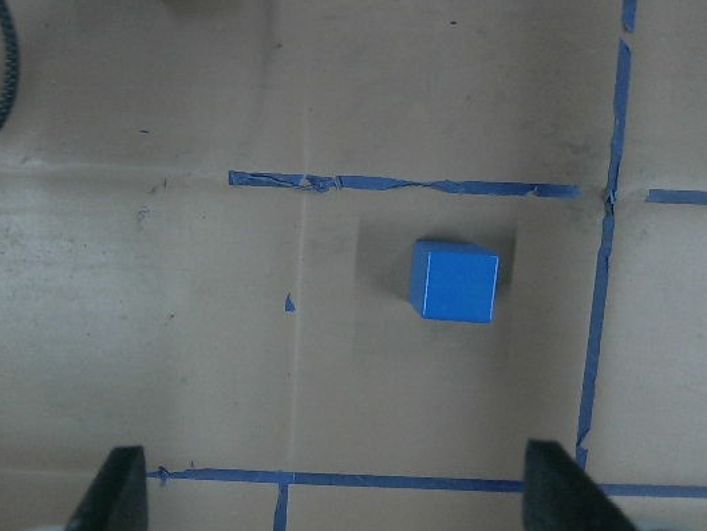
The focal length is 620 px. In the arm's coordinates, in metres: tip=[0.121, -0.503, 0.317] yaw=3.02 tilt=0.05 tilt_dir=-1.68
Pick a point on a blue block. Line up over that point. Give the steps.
Blue block: pixel (453, 276)
Where the gripper would land: (302, 280)
Offset right in the picture ≈ 0.103 m
Offset up in the picture ≈ 0.009 m
Picture right, in the arm's axes = (cos(yaw), sin(yaw)) = (cos(3.02), sin(3.02)) = (-0.993, 0.121)
Picture up, in the arm's axes = (-sin(yaw), cos(yaw)) = (-0.121, -0.993)
Move = offset right * picture right + offset up * picture up = 0.103 * (-0.993, 0.121) + 0.009 * (-0.121, -0.993) = (-0.103, 0.004) m
Goal = tip + move = (0.121, -0.503) + (-0.103, 0.004) = (0.018, -0.499) m
Length of the move = sqrt((-0.103)^2 + 0.004^2) = 0.103 m
Lined up before moving (within 0.02 m)? 0.103 >= 0.02, so no
